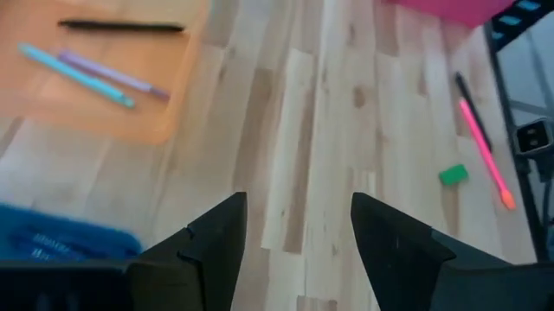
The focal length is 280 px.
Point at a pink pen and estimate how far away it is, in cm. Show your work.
Location: (506, 195)
Edges: (460, 101), (513, 209)
Size in the image = √((513 - 460)² + (209 - 101)²) = 120 px
Actual size ≈ 17.7 cm
Distance from the camera = focal length × actual size / size in the image = 280 × 17.7 / 120 = 41.3 cm
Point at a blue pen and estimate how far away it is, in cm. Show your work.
Location: (33, 53)
Edges: (19, 45), (133, 104)
Size in the image = √((133 - 19)² + (104 - 45)²) = 128 px
Actual size ≈ 14.6 cm
Distance from the camera = focal length × actual size / size in the image = 280 × 14.6 / 128 = 31.9 cm
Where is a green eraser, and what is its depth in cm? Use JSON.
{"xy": [453, 176], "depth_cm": 38.0}
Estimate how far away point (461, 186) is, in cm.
38.1
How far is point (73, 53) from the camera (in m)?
0.326
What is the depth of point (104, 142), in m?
0.299
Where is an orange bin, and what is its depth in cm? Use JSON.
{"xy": [152, 56], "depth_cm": 35.1}
